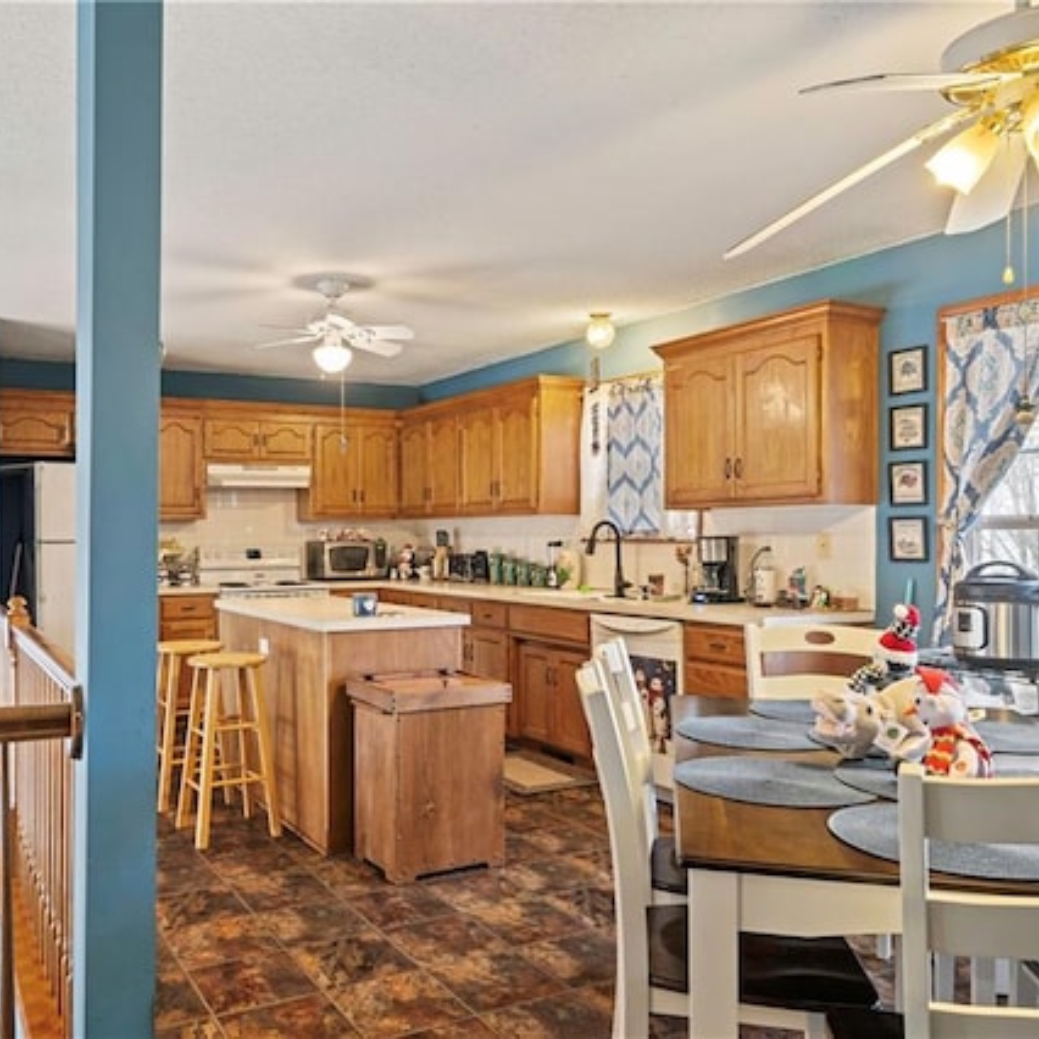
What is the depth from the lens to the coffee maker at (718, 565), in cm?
496.5
